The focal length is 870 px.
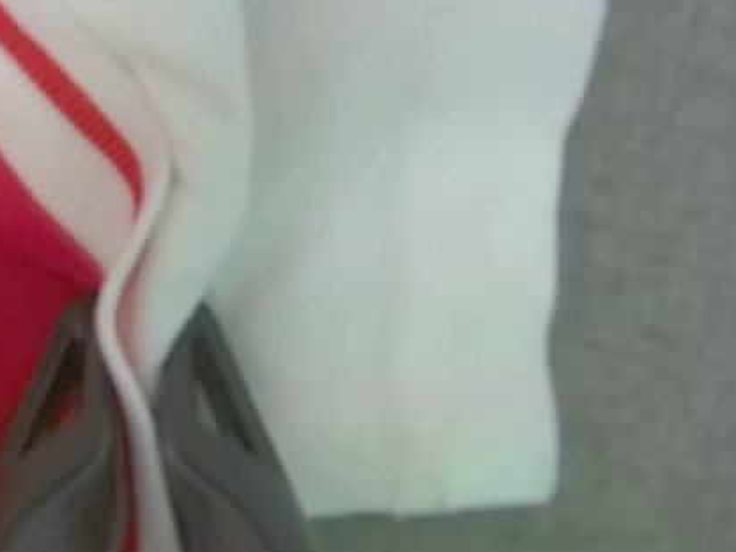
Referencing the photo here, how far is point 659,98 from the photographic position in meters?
0.106

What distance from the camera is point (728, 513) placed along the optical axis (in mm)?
123

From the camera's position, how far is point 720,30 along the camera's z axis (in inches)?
4.32

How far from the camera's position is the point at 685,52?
0.107m

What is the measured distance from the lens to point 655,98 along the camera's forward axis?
106mm
